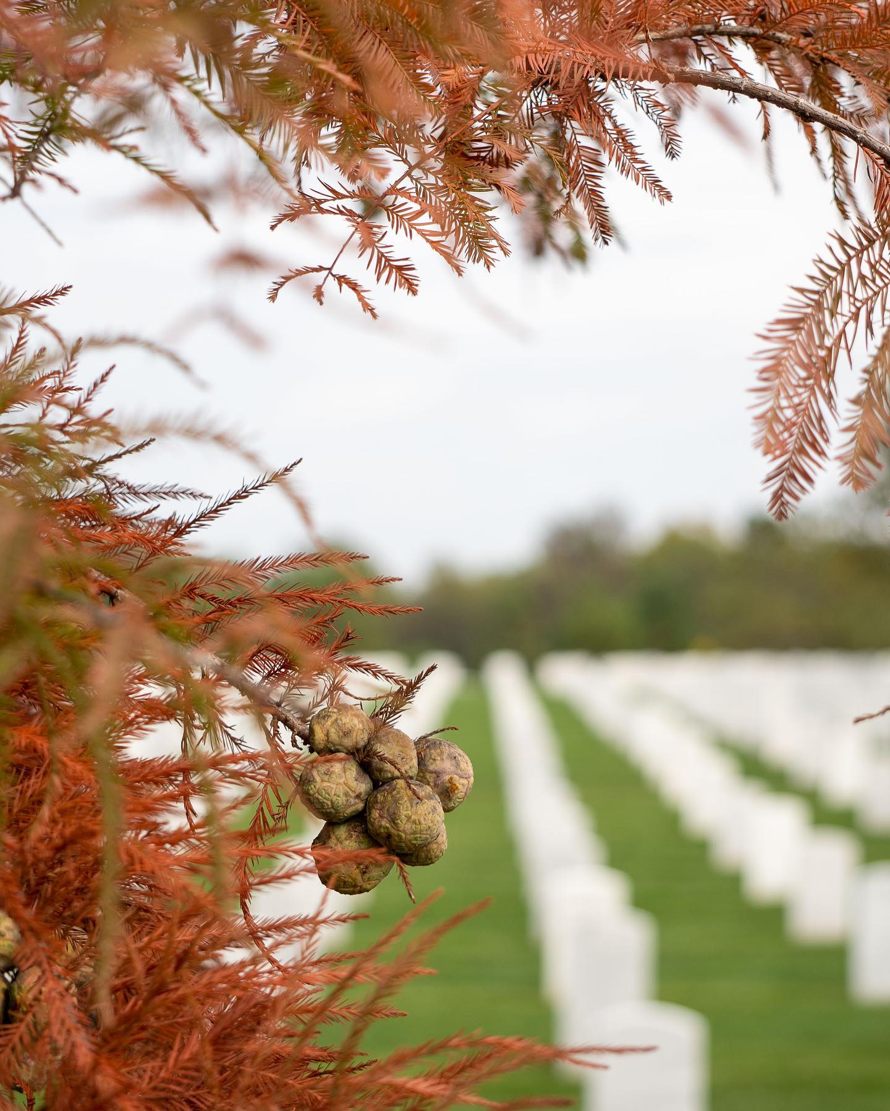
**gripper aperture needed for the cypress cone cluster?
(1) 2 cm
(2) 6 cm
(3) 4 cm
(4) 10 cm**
2

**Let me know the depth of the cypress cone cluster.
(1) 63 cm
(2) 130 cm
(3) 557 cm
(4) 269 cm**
1

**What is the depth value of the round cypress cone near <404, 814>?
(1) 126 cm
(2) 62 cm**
2

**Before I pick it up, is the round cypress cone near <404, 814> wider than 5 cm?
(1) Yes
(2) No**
2

